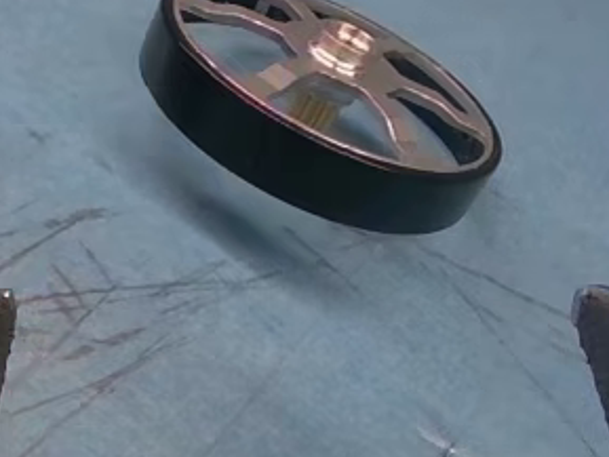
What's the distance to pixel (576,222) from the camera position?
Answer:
22cm
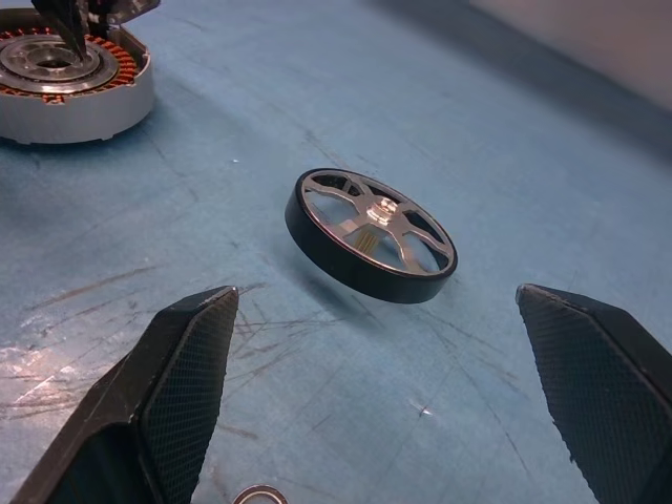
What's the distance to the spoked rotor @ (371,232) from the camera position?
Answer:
18cm
